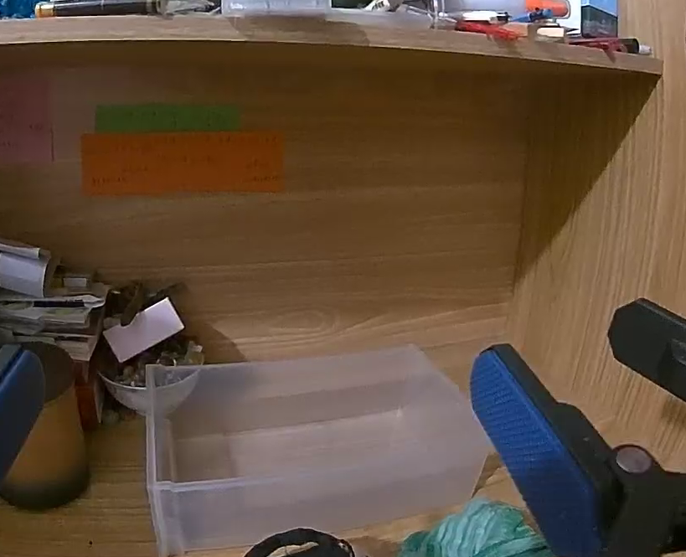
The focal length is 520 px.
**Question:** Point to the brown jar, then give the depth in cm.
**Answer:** 45,450, 30.6 centimeters

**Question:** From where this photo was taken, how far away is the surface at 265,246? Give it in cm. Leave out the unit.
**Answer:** 53.4

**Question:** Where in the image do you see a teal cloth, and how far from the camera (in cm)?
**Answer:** 477,542, 27.2 centimeters

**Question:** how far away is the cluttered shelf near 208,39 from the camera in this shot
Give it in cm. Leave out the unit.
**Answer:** 26.1

